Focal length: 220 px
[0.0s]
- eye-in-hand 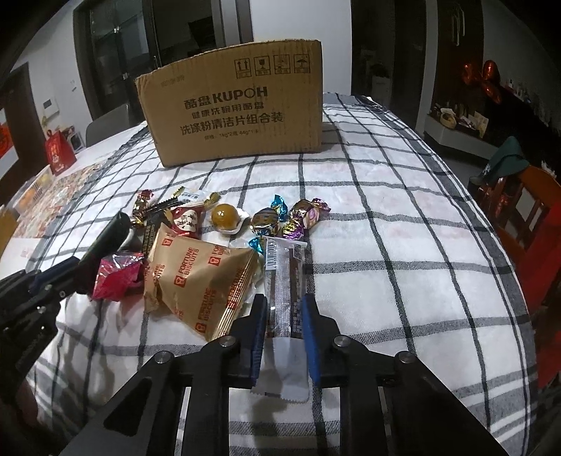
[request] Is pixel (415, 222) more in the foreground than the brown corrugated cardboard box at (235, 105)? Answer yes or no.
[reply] yes
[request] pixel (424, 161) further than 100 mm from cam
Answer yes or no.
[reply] yes
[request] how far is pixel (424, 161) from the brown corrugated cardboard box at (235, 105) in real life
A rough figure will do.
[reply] 271 mm
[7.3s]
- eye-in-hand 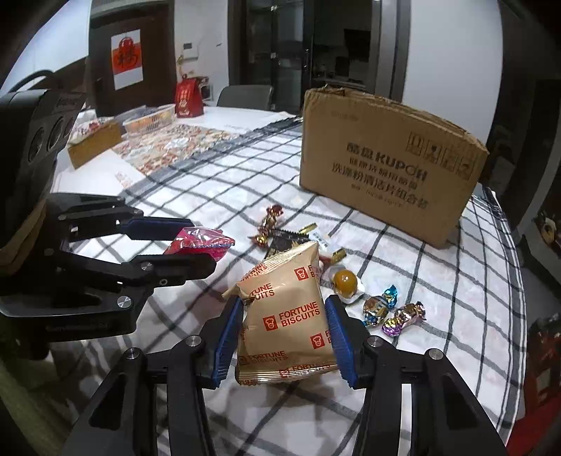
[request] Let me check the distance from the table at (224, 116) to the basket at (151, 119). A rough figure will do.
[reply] 320 mm
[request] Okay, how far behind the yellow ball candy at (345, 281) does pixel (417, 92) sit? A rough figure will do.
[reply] 673 mm
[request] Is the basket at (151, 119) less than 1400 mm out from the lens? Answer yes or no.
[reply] yes
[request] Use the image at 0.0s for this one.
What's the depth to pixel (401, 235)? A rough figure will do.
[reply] 168 mm
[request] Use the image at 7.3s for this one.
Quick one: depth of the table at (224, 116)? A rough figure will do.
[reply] 751 mm
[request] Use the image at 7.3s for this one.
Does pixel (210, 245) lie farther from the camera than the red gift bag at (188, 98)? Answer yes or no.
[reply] no
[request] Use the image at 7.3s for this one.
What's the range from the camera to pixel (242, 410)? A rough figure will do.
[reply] 124 mm
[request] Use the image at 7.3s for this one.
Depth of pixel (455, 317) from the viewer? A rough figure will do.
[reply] 171 mm
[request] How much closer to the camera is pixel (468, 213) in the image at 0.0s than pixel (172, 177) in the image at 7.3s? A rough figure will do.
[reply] 189 mm
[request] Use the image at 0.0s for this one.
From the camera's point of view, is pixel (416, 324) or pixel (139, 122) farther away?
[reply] pixel (139, 122)
